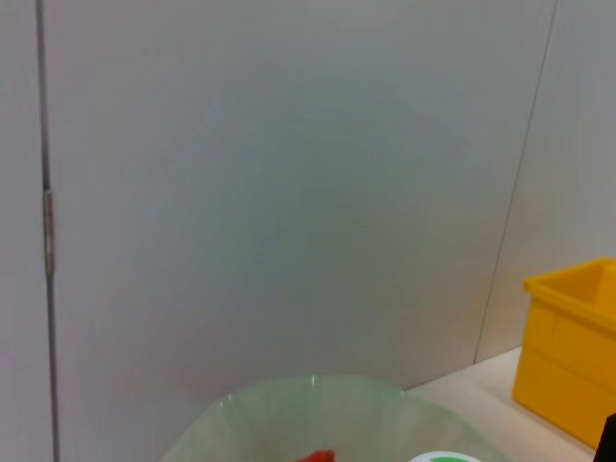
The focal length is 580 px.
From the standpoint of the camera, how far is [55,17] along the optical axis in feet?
0.877

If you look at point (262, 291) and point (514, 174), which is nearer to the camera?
point (262, 291)

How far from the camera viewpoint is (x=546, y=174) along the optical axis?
21.71 inches

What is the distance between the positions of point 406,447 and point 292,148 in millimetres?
221

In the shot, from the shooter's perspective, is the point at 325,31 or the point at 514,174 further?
the point at 514,174

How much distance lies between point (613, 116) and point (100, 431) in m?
0.547

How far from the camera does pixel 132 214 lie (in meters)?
0.319

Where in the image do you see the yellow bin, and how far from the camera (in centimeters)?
(573, 337), 47.1 centimeters

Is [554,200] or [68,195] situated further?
[554,200]

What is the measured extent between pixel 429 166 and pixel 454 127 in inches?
1.40

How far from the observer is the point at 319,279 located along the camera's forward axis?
0.419m

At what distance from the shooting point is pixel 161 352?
0.361 meters

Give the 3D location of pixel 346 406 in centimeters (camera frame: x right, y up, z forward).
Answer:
(3.2, -12.6, 42.6)

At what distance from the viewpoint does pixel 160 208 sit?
12.88 inches

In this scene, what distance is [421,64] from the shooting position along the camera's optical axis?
0.408 metres

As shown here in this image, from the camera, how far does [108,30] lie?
28.1cm

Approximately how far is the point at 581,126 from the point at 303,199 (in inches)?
12.91

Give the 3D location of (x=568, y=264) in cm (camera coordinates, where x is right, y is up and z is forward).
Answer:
(28.8, -3.3, 63.8)
